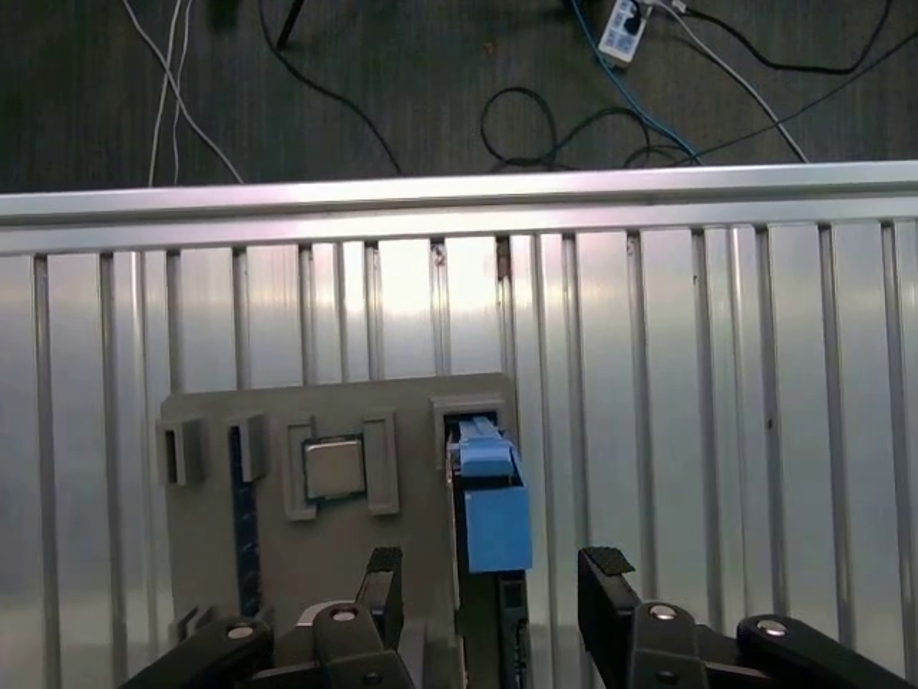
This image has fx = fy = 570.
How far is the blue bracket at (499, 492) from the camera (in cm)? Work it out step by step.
Physical size ≈ 2.0 cm
Edges: (464, 498), (527, 489)
Apparent size = √((527 - 464)² + (498 - 489)²) = 64 px
Depth = focal length × physical size / apparent size = 570 × 2.0 / 64 = 17.8 cm
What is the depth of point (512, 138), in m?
1.193
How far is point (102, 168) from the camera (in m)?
1.191
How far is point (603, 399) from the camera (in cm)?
34.7
